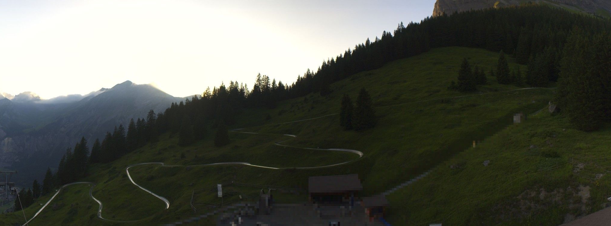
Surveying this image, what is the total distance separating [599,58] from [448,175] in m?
31.4

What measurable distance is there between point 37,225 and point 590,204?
287 feet

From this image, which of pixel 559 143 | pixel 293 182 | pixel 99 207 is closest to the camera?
pixel 559 143

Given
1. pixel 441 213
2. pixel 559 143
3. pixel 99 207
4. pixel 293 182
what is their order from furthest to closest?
pixel 99 207
pixel 293 182
pixel 559 143
pixel 441 213

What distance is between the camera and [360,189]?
52002mm

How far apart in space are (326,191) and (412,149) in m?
18.5

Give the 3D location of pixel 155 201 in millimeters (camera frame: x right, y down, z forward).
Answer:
(-27081, 15931, 68695)

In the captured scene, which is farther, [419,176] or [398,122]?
[398,122]

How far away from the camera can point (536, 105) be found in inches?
2931

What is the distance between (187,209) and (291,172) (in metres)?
18.3

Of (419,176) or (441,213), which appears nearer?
(441,213)

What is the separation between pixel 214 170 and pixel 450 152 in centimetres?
4525

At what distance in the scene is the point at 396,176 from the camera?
54.6m

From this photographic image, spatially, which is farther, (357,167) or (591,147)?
(357,167)

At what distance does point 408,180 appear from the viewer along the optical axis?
175 feet

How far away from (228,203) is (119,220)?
21022 mm

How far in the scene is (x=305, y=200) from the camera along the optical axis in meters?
54.2

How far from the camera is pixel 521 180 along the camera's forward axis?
137ft

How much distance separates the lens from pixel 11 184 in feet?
107

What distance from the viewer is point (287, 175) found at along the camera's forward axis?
64306 millimetres

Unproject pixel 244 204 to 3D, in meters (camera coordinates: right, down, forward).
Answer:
(-8.43, 12.52, 52.30)

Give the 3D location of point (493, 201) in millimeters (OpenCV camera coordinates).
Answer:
(19307, 9096, 39802)

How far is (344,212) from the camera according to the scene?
46925 mm
